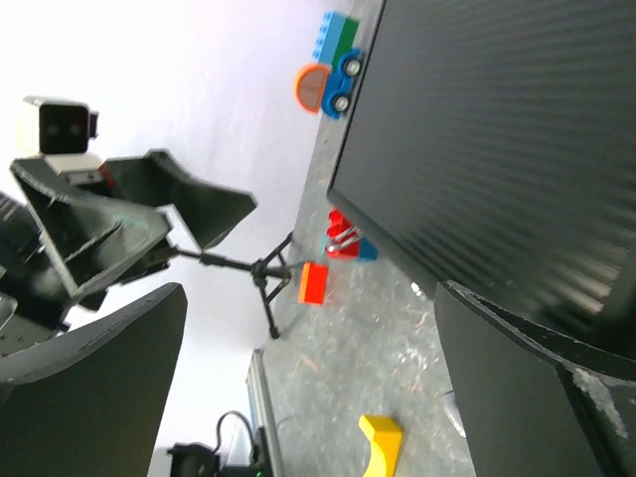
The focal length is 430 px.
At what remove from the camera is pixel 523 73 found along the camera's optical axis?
0.17m

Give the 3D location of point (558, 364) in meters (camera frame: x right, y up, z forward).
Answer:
(0.043, -0.022, 0.076)

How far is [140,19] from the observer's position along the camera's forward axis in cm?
68.5

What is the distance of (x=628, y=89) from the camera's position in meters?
0.13

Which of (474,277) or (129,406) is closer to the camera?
(129,406)

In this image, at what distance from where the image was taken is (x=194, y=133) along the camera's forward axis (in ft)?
2.48

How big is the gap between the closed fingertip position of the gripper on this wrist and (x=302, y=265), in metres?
0.47

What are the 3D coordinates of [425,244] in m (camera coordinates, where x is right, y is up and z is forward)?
(0.054, -0.003, 0.217)

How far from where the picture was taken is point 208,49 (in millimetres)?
721

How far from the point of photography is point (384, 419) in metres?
0.34

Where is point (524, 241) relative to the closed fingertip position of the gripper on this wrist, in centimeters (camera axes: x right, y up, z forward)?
(7.7, 1.6, 0.6)

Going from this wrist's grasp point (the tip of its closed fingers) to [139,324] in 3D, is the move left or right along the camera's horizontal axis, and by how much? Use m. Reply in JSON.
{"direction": "left", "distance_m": 0.043}

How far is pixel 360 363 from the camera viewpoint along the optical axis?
41.4cm

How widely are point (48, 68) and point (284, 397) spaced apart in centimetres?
63.6

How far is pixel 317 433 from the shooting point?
1.596 ft

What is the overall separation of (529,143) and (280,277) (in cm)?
56.5

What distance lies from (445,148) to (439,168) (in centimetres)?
1.0

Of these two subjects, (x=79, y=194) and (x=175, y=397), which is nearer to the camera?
(x=79, y=194)

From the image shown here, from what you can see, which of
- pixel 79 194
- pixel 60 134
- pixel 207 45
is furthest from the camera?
pixel 207 45

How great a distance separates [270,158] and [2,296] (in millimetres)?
518

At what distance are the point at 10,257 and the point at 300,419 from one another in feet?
1.23

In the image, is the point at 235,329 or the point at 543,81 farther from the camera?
the point at 235,329

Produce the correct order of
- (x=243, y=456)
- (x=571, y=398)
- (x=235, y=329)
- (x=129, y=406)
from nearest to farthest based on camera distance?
(x=571, y=398)
(x=129, y=406)
(x=243, y=456)
(x=235, y=329)

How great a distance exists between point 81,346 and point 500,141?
0.17m

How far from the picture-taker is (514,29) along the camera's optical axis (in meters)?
0.18

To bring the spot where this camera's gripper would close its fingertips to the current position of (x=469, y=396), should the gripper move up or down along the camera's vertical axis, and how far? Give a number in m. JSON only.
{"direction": "down", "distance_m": 0.026}

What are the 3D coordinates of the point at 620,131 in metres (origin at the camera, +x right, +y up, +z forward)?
(0.090, 0.032, 0.127)
